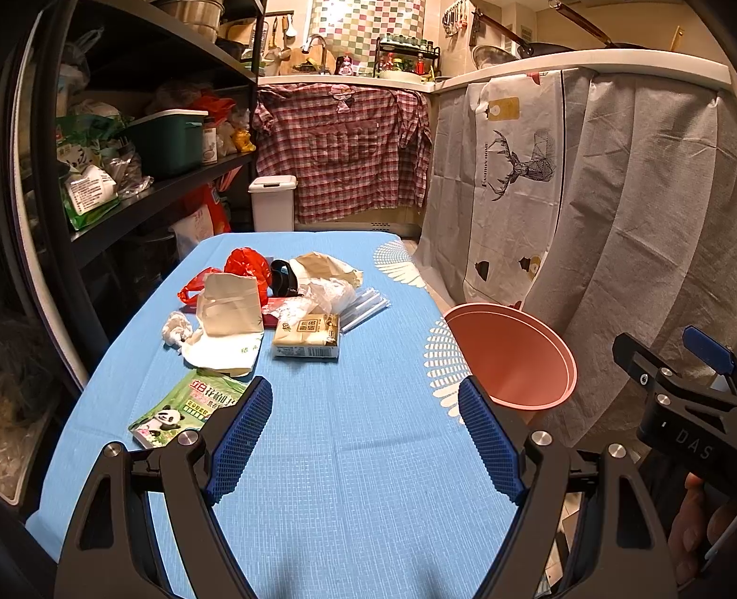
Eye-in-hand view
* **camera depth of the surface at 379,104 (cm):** 112
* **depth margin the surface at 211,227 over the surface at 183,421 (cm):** 61
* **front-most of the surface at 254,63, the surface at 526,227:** surface at 526,227
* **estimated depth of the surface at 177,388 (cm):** 25
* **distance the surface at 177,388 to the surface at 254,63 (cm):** 134
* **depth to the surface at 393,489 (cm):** 20
